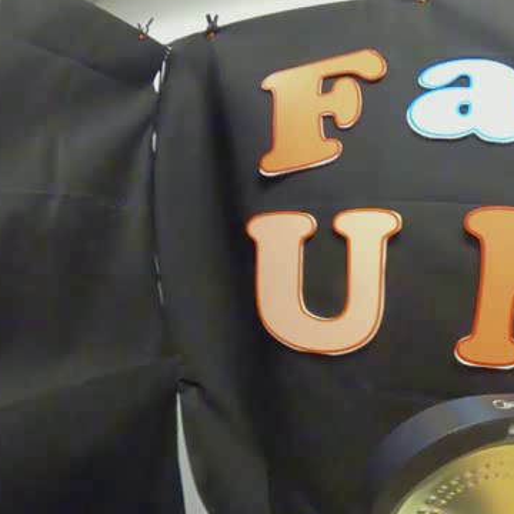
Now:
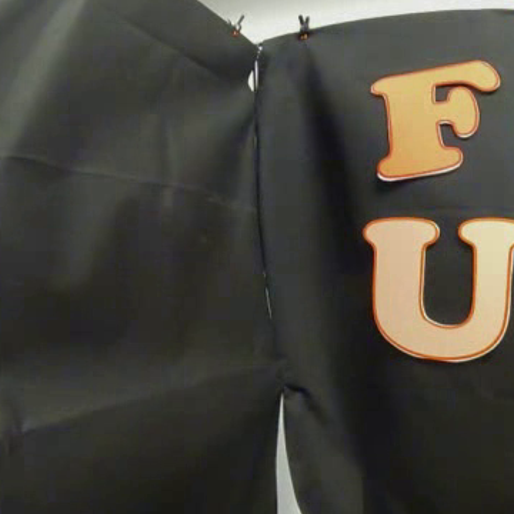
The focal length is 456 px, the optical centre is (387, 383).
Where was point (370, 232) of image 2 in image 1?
[252, 227]
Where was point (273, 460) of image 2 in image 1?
[174, 453]
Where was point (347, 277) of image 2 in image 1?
[238, 272]
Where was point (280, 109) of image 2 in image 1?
[181, 108]
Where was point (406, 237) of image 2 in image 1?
[285, 231]
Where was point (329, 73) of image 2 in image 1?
[228, 70]
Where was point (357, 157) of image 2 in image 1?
[245, 153]
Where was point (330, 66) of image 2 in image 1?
[230, 63]
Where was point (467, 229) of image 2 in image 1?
[341, 220]
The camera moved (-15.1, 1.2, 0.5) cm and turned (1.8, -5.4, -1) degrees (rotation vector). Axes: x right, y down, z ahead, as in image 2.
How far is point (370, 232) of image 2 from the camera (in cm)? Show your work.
Same point in image 1: (252, 227)
Lens distortion: too large to triangulate
Estimated depth ≈ 88.3 cm
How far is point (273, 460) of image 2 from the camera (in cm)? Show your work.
Same point in image 1: (174, 453)
Lens distortion: too large to triangulate
Estimated depth ≈ 99.9 cm
